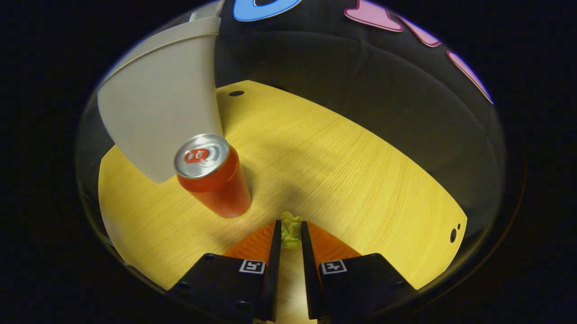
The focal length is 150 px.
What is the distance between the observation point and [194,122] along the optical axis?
0.169 m

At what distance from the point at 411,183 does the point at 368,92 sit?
26.4cm

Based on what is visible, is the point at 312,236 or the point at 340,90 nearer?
the point at 312,236

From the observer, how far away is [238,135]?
0.883 ft

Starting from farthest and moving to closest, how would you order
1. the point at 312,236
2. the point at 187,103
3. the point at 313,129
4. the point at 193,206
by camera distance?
1. the point at 313,129
2. the point at 193,206
3. the point at 187,103
4. the point at 312,236

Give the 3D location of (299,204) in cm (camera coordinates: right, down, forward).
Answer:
(1.4, 6.2, 19.3)

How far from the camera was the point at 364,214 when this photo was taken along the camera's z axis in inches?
7.53

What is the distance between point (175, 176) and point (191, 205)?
3.07 inches

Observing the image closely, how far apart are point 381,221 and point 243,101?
45.9 cm

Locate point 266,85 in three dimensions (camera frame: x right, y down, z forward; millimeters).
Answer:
(-84, -332, 445)

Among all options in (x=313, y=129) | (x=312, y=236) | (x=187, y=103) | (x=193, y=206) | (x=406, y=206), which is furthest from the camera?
(x=313, y=129)

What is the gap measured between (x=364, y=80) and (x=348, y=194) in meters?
0.290

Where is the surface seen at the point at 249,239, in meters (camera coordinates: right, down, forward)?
(-0.032, 0.069, 0.101)

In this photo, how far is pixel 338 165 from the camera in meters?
0.248

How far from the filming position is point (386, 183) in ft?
0.769

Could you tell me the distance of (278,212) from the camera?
0.183 m

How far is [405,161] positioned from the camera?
0.944ft

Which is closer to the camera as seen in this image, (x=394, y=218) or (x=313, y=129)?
(x=394, y=218)

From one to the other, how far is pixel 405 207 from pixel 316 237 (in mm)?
227

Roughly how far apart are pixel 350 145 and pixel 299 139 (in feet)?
0.362

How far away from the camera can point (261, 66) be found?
1.179 feet

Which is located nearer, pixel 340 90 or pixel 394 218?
pixel 394 218

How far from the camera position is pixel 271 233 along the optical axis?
0.377 ft
